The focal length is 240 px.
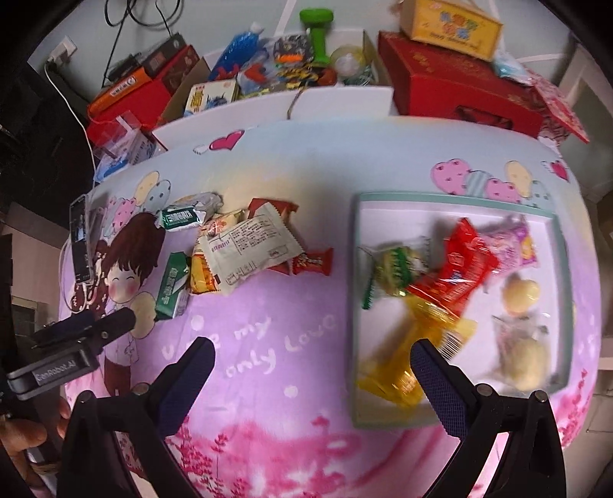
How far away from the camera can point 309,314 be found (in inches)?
9.06

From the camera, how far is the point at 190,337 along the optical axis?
0.24 metres

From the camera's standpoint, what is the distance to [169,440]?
0.21 meters

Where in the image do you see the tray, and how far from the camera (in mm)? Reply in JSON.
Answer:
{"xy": [358, 306], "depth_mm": 210}

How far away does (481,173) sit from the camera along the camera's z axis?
0.24 m

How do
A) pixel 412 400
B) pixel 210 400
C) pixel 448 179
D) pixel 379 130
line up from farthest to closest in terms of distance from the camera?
pixel 379 130 > pixel 448 179 > pixel 210 400 > pixel 412 400

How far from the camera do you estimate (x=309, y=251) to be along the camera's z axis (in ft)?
0.80

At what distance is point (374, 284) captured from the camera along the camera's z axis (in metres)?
0.21

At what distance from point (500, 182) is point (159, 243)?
18.73 inches

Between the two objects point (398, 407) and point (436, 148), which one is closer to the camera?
point (398, 407)

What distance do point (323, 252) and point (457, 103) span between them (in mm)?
357

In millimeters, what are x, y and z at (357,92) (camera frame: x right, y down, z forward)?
(66, -247, 256)

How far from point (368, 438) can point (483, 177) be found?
0.34 metres

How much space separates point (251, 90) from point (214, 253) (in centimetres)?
39.0

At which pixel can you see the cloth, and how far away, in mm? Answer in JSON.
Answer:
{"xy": [267, 344], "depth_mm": 228}

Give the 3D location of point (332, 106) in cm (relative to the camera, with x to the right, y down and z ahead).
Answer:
(3.2, -23.7, 28.1)

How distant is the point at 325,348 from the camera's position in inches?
8.66

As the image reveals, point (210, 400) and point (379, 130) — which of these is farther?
point (379, 130)

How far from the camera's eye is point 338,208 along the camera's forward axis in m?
0.25
